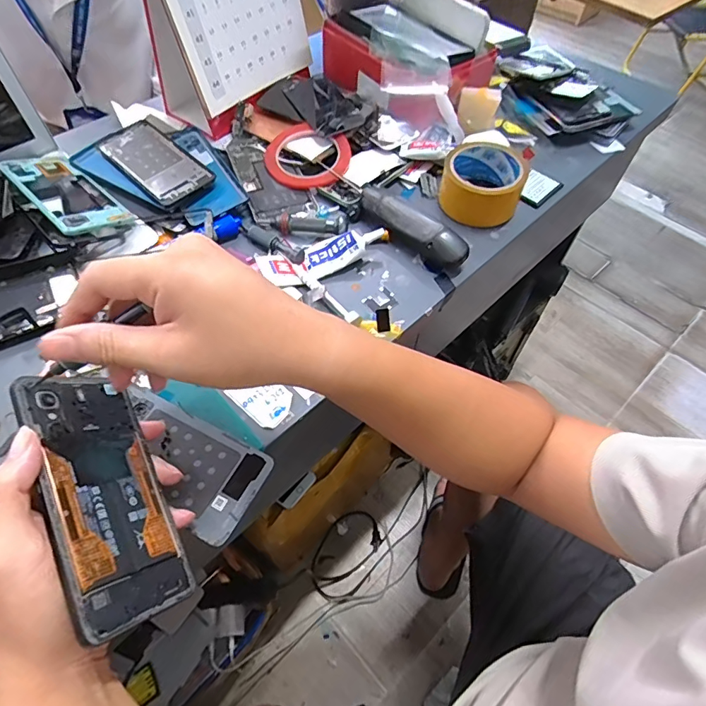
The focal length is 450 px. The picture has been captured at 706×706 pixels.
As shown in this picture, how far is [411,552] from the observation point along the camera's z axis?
39.51 inches

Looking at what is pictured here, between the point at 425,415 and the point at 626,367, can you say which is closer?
the point at 425,415

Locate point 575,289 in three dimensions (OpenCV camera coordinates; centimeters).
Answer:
(71.3, -20.5, 145.6)

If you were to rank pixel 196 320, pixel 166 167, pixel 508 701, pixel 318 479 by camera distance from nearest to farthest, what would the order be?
pixel 196 320 → pixel 508 701 → pixel 166 167 → pixel 318 479

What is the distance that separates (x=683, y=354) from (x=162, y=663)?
4.831ft

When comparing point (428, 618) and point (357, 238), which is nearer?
point (357, 238)

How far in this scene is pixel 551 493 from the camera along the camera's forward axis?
351 millimetres

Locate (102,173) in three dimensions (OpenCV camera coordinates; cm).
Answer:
(-29.4, -21.1, 53.2)

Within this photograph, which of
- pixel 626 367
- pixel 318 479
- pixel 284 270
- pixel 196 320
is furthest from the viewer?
pixel 626 367

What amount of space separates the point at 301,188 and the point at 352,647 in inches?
34.12

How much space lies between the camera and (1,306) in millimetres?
431

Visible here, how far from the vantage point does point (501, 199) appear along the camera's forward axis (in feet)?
1.664

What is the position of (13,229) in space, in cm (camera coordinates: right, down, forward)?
(-34.7, -12.7, 46.4)

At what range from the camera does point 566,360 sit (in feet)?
4.251

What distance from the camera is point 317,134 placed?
579 mm

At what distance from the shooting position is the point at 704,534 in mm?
256

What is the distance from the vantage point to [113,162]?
54.1cm

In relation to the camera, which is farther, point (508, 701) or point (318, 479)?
point (318, 479)

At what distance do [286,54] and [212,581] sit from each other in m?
0.814

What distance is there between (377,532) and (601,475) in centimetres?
80.1

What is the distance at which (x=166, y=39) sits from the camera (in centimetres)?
53.7

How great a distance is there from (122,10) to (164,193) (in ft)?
1.581

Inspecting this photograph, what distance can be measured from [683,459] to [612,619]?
0.125 m
